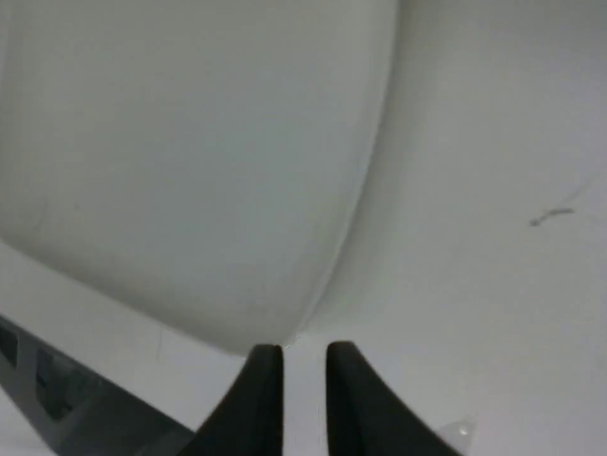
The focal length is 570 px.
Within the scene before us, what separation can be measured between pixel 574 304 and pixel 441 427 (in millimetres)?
80

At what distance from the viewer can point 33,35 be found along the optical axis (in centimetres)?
35.9

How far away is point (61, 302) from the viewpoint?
0.360 meters

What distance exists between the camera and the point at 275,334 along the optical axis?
0.289 meters

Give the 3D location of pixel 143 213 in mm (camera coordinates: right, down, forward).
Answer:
(-92, -9, 326)

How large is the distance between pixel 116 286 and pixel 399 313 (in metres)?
0.170

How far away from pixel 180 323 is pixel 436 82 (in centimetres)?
18.4

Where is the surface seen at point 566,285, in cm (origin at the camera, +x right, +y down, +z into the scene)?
(10.8, 2.4, 24.1)

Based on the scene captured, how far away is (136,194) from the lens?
0.327 m

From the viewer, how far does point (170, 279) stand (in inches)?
12.61

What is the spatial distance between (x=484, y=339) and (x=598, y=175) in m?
0.082

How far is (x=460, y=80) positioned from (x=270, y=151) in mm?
96

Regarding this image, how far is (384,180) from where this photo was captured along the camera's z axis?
0.270 m

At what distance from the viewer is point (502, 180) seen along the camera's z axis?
25.0 cm

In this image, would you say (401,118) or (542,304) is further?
(401,118)

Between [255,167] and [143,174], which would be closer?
[255,167]

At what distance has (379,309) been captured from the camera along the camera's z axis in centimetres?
27.4

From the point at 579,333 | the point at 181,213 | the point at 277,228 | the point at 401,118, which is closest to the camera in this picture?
the point at 579,333

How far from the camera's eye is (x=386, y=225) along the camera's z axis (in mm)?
271

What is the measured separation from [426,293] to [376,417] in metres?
0.185

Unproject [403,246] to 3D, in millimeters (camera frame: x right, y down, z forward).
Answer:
(46, 9, 268)

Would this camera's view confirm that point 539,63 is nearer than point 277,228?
Yes

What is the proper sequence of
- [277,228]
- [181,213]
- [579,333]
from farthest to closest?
[181,213] → [277,228] → [579,333]
